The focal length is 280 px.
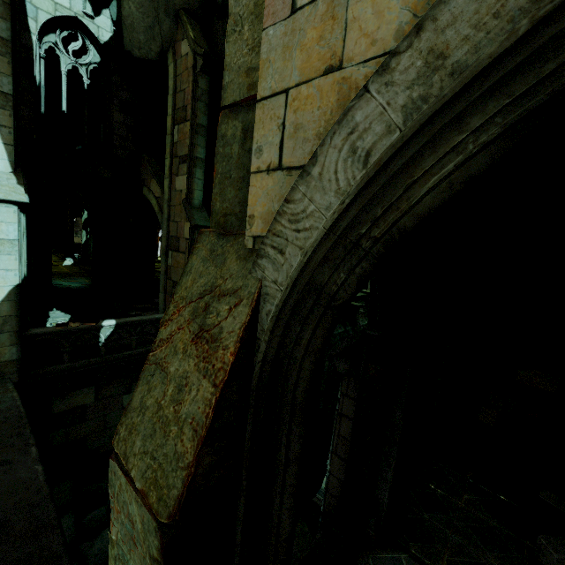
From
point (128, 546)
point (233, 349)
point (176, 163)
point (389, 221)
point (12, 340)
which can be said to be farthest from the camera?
point (176, 163)

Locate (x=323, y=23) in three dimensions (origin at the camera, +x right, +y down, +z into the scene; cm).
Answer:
(19, -122, 133)

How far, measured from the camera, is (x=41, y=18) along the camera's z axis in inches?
444

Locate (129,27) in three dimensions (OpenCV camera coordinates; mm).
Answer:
(-6472, -10762, 11938)

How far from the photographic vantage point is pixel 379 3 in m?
1.16

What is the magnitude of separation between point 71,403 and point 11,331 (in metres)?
3.12

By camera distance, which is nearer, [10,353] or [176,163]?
[10,353]

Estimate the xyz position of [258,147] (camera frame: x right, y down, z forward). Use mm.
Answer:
(-142, -787, 1650)

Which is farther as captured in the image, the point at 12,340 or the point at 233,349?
the point at 12,340

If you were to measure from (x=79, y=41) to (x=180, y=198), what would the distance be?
8477mm

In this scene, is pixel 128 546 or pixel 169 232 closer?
pixel 128 546

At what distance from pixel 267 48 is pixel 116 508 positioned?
9.70 feet

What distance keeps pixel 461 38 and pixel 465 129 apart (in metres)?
0.27

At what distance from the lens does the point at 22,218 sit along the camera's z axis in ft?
25.5

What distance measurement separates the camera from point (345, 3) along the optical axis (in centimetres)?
125

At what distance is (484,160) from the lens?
1039 mm

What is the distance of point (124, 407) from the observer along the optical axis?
1077 cm

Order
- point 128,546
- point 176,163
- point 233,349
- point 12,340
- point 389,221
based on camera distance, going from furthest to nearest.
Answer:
1. point 176,163
2. point 12,340
3. point 128,546
4. point 233,349
5. point 389,221

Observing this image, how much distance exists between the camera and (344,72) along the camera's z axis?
127 cm

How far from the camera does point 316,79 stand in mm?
1369

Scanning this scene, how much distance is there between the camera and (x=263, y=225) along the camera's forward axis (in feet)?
5.39

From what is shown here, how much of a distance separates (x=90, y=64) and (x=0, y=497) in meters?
16.5

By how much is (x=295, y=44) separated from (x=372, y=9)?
1.37 feet
